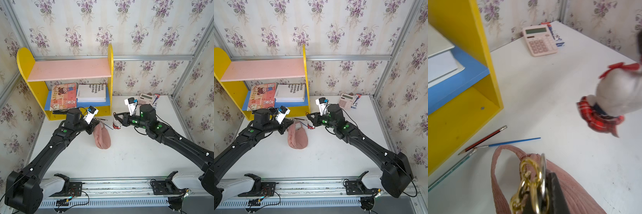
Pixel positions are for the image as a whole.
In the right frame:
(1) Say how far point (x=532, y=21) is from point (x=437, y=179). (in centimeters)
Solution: 67.8cm
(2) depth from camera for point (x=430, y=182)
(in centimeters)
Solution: 28.8cm
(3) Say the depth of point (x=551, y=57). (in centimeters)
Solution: 53.0cm
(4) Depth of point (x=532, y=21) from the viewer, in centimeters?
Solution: 65.1cm
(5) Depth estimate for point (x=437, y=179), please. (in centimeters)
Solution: 29.0cm
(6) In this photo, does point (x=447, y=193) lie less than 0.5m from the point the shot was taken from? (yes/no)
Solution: yes
